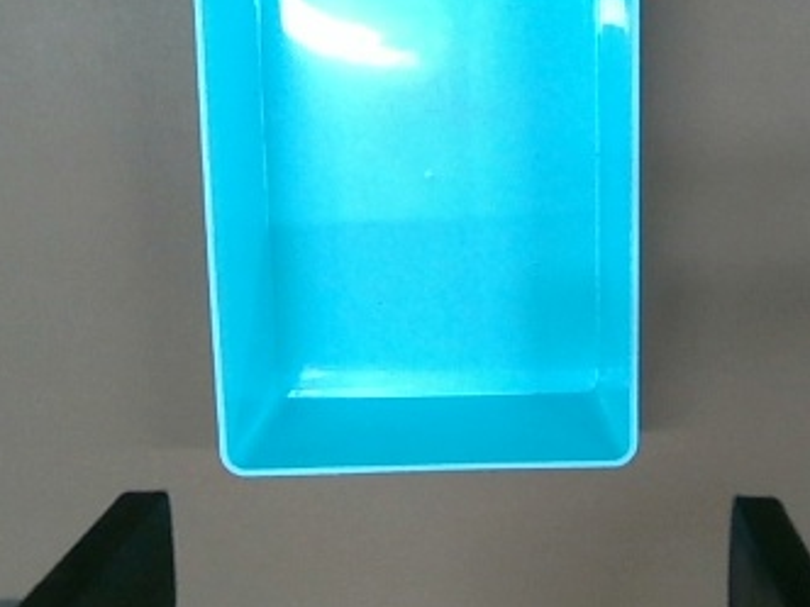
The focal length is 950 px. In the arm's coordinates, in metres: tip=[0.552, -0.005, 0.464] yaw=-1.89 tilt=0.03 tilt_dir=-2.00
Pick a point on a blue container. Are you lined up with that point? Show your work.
Blue container: at (223, 208)
Where the gripper would land: (475, 223)
Offset right in the image ≈ -0.142 m
Offset up in the image ≈ 0.022 m
Image right, in the arm's axes = (cos(yaw), sin(yaw)) = (cos(-1.89), sin(-1.89)) = (-0.314, -0.949)
Image up, in the arm's axes = (-sin(yaw), cos(yaw)) = (0.949, -0.314)
Move = offset right * image right + offset up * image up = -0.142 * (-0.314, -0.949) + 0.022 * (0.949, -0.314) = (0.065, 0.128) m
Goal = tip + move = (0.552, -0.005) + (0.065, 0.128) = (0.617, 0.123) m
Length of the move = sqrt(0.065^2 + 0.128^2) = 0.144 m
Lined up (within 0.02 m)? 0.144 >= 0.02, so no
